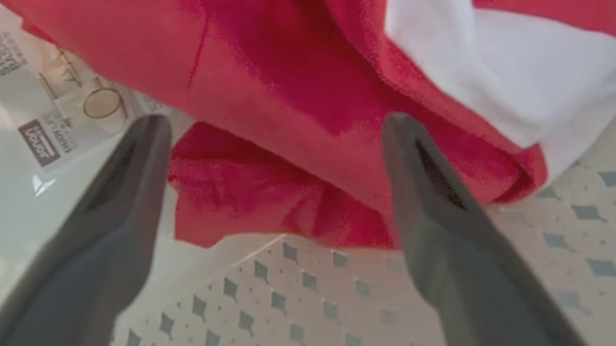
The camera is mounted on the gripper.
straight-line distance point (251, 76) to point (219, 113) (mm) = 14
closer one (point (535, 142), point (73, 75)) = point (535, 142)
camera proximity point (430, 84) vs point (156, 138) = point (156, 138)
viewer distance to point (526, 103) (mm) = 137
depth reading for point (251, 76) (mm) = 135
